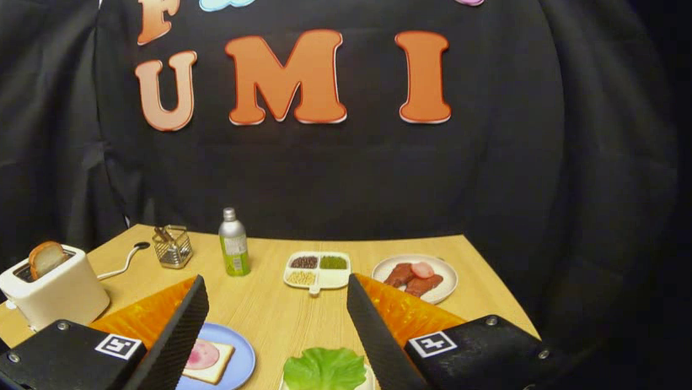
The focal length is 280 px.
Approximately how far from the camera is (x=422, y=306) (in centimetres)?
11.8

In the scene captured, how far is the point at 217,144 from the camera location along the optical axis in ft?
2.728

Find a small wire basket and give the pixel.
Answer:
[172,247]

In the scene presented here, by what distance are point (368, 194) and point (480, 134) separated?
41.4 cm

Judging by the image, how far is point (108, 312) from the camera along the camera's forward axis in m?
0.374

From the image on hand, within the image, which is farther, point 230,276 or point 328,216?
point 328,216

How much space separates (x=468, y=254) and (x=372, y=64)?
0.663 meters

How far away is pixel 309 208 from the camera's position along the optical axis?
0.879m

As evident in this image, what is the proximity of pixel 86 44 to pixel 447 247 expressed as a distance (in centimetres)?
173.8

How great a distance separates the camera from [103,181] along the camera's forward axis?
0.857 metres

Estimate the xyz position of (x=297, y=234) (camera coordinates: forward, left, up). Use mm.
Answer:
(916, 157, -153)

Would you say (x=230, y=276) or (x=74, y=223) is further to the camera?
(x=74, y=223)

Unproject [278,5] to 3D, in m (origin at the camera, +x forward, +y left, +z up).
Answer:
(0.656, 0.173, 0.679)

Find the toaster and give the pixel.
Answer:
(56, 289)

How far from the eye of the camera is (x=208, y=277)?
0.592 meters

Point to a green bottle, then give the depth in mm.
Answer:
[233, 243], 592 mm

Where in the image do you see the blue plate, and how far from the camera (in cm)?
(237, 367), 33.7 cm

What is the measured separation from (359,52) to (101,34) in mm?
1215

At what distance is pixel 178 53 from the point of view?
2.373 ft

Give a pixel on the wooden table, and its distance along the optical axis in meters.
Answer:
[273, 323], 0.469 meters

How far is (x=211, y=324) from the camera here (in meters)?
0.399

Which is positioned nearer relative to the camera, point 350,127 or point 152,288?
point 152,288

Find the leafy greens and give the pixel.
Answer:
[325,376]
